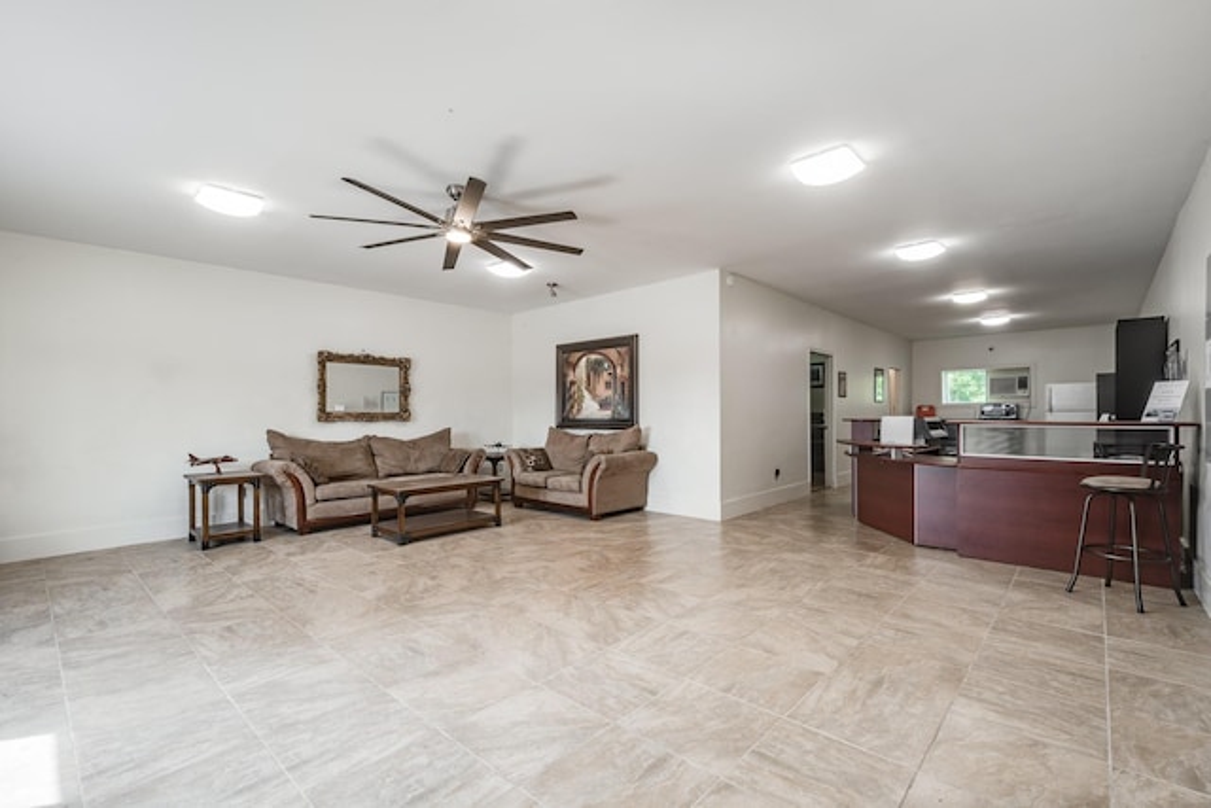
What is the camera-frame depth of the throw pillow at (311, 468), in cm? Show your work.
Opposite edges: (295, 453), (325, 484)
Actual size across the line of sight ≈ 41.5 cm
Size in pixels = √((325 - 295)² + (484 - 453)²) = 43 px
Focal length ≈ 550 px
Depth = focal length × actual size / size in pixels = 550 × 41.5 / 43 = 530.8 cm
